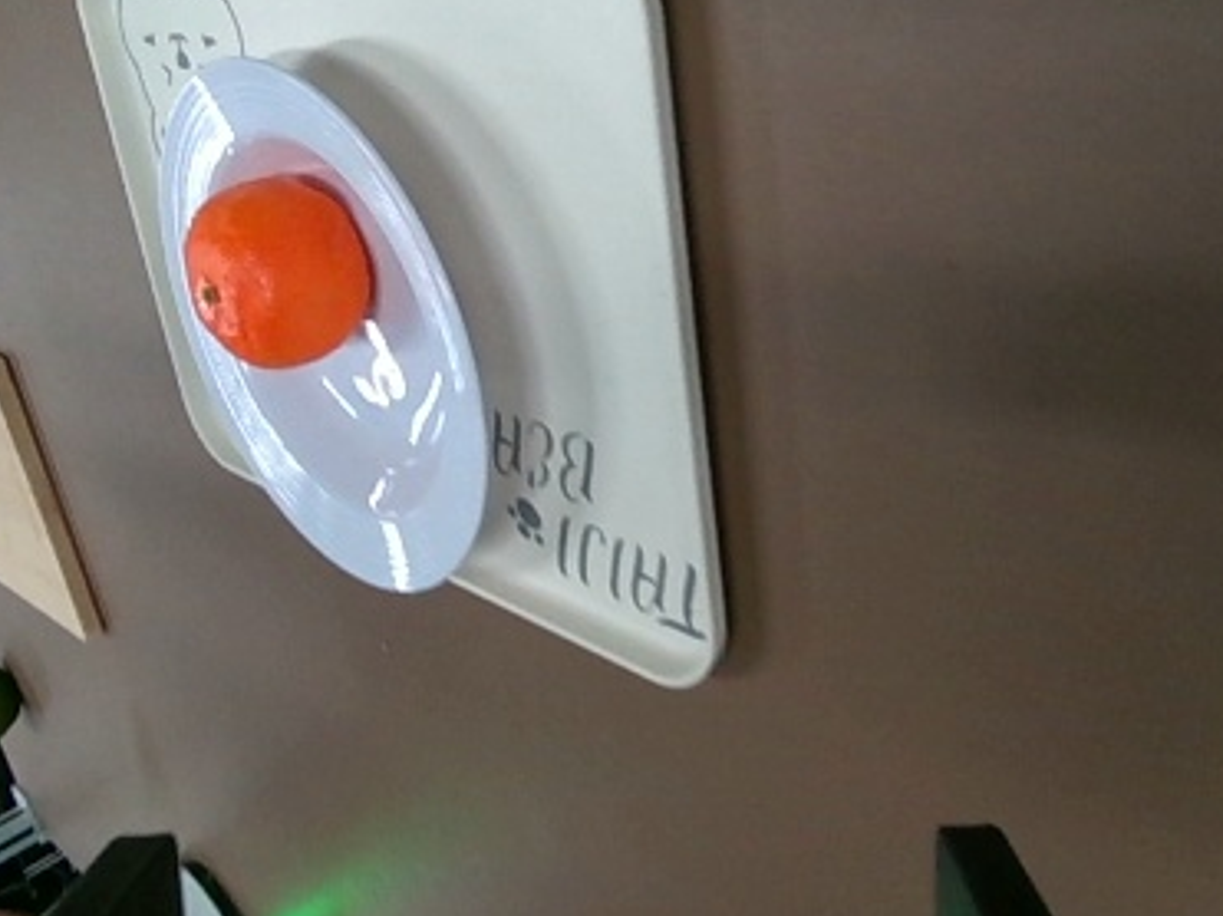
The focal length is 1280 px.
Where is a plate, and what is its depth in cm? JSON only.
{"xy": [364, 439], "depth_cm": 54.8}
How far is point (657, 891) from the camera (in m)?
0.538
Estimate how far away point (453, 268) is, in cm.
48.1
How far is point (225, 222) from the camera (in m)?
0.479
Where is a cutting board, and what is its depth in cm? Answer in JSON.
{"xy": [21, 542], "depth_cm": 105.0}
